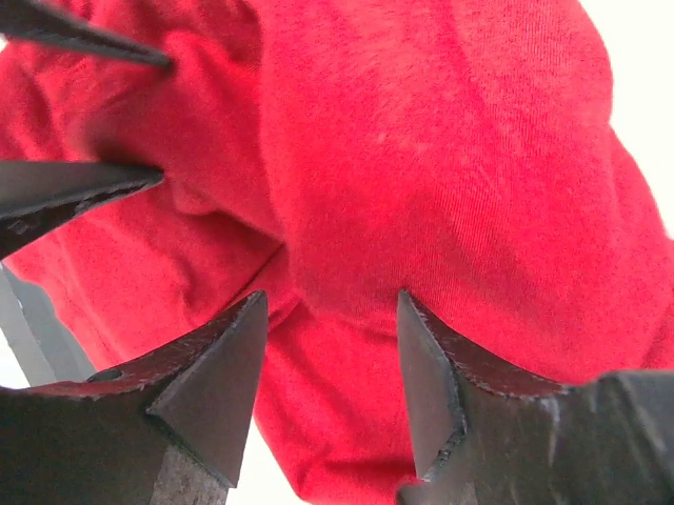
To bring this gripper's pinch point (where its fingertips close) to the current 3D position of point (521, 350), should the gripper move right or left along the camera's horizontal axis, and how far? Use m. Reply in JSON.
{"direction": "right", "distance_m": 0.059}

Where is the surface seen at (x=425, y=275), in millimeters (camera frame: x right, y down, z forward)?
(23, 7, 120)

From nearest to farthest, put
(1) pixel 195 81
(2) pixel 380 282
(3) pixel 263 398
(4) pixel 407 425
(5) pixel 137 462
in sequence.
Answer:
1. (5) pixel 137 462
2. (2) pixel 380 282
3. (1) pixel 195 81
4. (4) pixel 407 425
5. (3) pixel 263 398

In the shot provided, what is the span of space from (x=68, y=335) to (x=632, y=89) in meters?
0.378

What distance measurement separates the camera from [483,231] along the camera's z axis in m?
0.107

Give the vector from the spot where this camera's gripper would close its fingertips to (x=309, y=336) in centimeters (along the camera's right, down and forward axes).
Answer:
(-1.3, 2.5, 6.3)

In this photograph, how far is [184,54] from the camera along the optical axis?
0.148 m

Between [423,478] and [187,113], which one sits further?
[187,113]

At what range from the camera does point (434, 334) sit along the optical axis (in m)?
0.101

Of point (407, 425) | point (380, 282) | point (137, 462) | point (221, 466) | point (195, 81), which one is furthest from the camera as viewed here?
point (407, 425)

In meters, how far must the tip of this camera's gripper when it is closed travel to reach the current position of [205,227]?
0.072

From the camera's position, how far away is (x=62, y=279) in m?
0.282

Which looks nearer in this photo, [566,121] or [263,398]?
[566,121]

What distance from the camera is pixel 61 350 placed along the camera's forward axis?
1.081 ft

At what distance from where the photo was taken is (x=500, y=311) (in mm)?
119

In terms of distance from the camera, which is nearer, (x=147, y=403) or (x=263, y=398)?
(x=147, y=403)

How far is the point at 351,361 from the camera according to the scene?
205mm

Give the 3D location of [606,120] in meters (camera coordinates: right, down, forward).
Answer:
(0.068, -0.034, 0.107)

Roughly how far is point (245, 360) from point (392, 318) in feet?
0.164

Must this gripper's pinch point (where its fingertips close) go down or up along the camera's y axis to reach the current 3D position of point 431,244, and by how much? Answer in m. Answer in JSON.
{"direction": "up", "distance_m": 0.020}

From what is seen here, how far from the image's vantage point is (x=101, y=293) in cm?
23.2

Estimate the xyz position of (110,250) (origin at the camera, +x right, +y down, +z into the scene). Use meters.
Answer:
(-0.127, 0.000, 0.222)

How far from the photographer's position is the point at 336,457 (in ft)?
0.704

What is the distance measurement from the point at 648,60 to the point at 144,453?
166 mm

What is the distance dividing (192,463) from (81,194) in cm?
10.1

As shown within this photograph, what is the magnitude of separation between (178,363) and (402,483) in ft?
0.477

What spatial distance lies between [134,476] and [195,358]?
27mm
